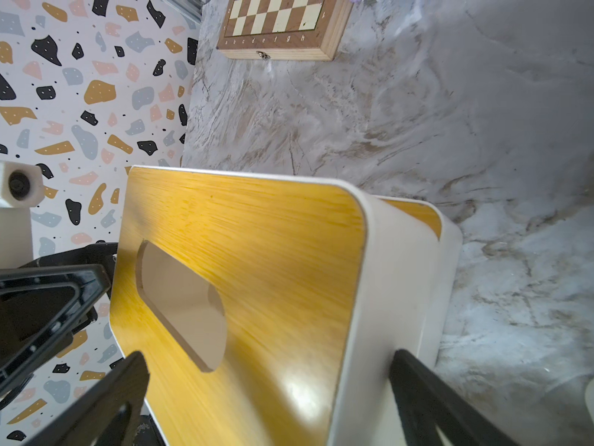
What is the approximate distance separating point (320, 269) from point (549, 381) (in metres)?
0.208

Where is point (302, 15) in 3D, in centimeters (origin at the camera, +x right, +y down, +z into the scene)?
(0.4, -23.2, 30.1)

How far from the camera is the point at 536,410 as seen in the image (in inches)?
7.22

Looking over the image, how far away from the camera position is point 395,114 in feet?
0.837

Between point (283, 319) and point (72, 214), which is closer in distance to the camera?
point (283, 319)

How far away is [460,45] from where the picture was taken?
8.90 inches

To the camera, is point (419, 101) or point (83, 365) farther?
point (83, 365)

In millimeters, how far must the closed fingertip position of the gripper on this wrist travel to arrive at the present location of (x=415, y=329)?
59

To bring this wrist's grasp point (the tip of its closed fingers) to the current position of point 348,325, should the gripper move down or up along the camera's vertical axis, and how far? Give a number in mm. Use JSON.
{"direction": "up", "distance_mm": 26}

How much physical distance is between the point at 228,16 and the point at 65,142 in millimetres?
383

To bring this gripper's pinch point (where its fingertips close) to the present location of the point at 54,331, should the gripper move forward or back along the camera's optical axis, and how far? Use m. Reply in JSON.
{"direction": "forward", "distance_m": 0.028}

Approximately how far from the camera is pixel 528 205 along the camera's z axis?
19.4cm

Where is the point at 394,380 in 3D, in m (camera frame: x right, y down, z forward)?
(0.036, 0.055, 0.098)

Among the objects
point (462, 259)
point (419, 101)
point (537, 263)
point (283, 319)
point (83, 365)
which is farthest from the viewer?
point (83, 365)

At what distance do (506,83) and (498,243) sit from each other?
0.113 meters

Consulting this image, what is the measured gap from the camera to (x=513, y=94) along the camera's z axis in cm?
20.4

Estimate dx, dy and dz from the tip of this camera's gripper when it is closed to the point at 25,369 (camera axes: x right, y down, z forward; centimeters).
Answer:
(-13.2, 2.1, 2.0)

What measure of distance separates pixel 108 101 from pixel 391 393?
25.51 inches

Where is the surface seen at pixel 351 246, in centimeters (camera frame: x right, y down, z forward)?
(1.4, 0.6, 6.7)

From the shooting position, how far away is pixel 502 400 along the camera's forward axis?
194mm

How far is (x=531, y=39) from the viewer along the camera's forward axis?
0.200 meters

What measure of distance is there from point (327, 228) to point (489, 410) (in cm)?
21.9

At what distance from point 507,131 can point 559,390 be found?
0.165m

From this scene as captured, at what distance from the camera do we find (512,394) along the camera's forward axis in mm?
191

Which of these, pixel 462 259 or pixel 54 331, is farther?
pixel 462 259

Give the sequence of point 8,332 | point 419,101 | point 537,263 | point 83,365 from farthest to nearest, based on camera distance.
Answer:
point 83,365
point 419,101
point 537,263
point 8,332

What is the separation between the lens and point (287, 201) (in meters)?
0.080
